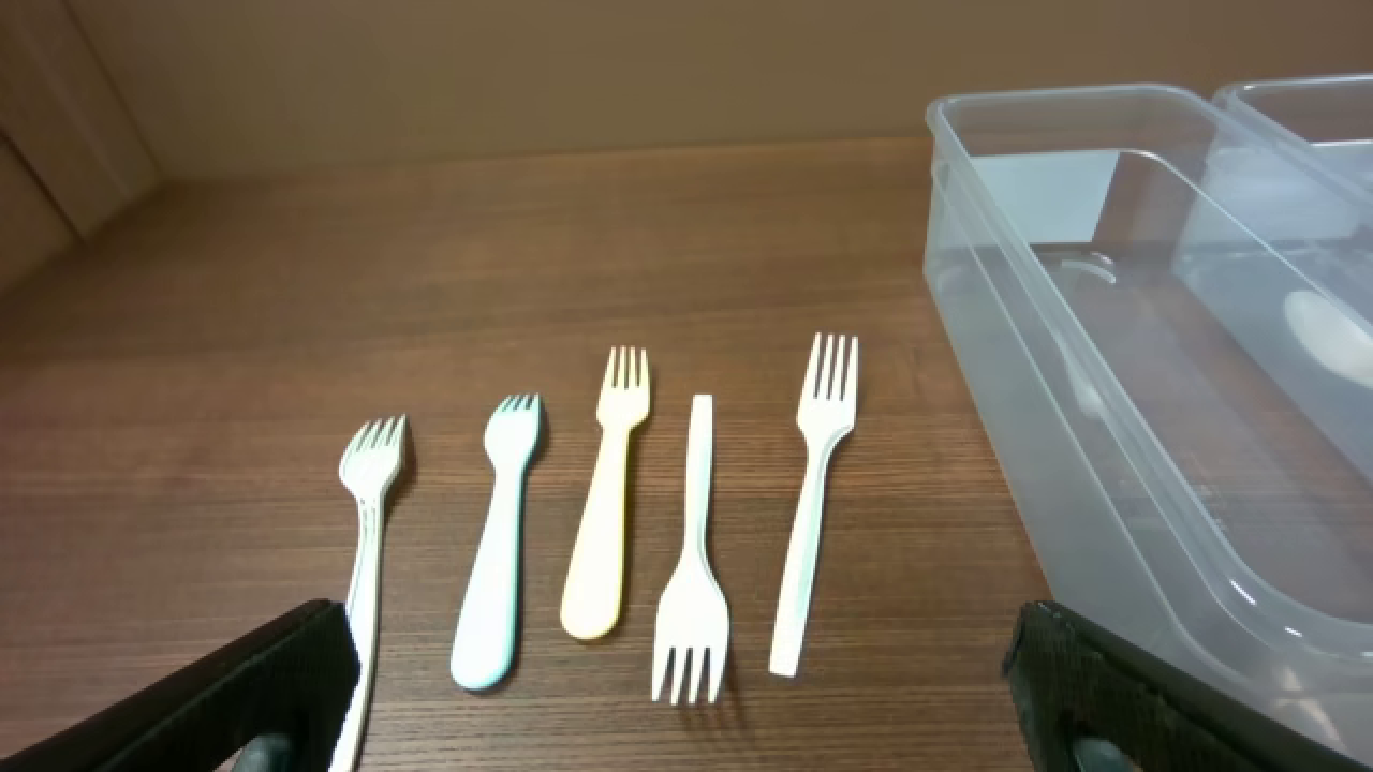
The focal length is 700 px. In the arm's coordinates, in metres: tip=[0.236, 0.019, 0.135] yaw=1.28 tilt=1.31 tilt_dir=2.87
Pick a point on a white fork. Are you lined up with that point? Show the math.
White fork: at (827, 410)
Where the gripper would land if lowered vertically: below the image
Error right in the image ≈ 0.057 m
Error up in the image ≈ 0.197 m
Image right, in the arm's axes = (cos(yaw), sin(yaw)) = (cos(1.28), sin(1.28)) = (0.287, 0.958)
Image up, in the arm's axes = (-sin(yaw), cos(yaw)) = (-0.958, 0.287)
Move = error right * image right + error up * image up = 0.057 * (0.287, 0.958) + 0.197 * (-0.958, 0.287) = (-0.172, 0.111) m
Target = tip + move = (0.236, 0.019) + (-0.172, 0.111) = (0.064, 0.130) m
Distance to move = sqrt((-0.172)^2 + 0.111^2) = 0.205 m
Lined up (within 0.02 m)? 0.205 >= 0.02, so no
